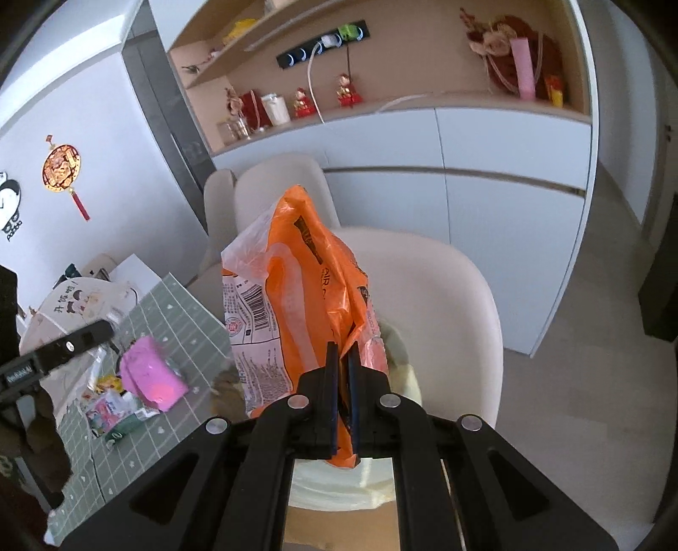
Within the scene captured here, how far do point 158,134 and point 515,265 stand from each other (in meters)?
2.386

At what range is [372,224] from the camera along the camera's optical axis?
0.959 metres

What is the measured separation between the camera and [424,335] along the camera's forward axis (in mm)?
291

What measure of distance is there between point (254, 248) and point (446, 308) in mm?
211

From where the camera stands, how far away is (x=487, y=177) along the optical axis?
586mm

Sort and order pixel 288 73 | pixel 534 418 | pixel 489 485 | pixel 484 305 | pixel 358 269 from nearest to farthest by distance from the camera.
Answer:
pixel 489 485 → pixel 358 269 → pixel 484 305 → pixel 534 418 → pixel 288 73

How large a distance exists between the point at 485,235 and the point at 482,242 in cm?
3.1

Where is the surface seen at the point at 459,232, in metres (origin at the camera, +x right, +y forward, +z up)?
(0.383, 0.759, 0.168)

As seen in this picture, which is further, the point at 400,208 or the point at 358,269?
the point at 400,208

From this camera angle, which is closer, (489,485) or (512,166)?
(489,485)

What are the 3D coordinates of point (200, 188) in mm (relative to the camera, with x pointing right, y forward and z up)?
(-1008, 1627, 700)

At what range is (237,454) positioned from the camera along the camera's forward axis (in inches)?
2.42

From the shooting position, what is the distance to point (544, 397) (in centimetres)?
76.1

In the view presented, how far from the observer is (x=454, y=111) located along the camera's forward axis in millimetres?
508

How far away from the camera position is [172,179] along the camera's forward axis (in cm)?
179.4

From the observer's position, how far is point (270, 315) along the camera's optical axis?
5.94 inches

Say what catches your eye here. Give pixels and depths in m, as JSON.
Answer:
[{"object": "orange plastic wrapper", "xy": [305, 297], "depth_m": 0.135}]

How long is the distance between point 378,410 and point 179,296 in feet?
2.051
